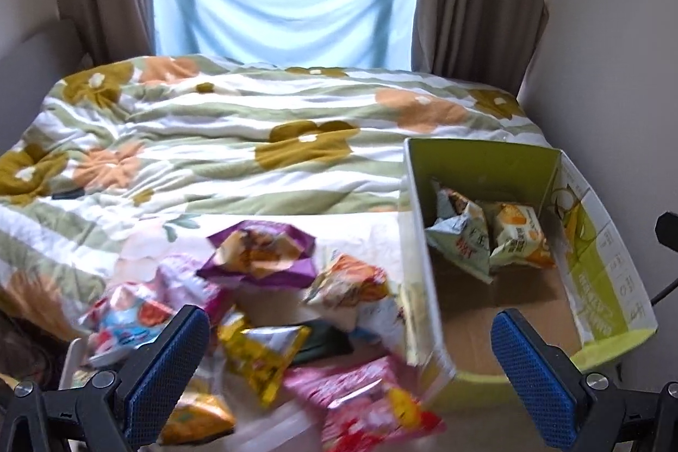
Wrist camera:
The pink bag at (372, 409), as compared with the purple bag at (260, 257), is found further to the right in the image.
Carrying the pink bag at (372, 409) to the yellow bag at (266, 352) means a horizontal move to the left in the frame.
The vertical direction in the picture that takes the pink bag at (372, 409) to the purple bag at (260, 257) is up.
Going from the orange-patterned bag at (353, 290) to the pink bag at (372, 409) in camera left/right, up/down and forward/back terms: 16 mm to the right, 96 mm down and 73 mm back.
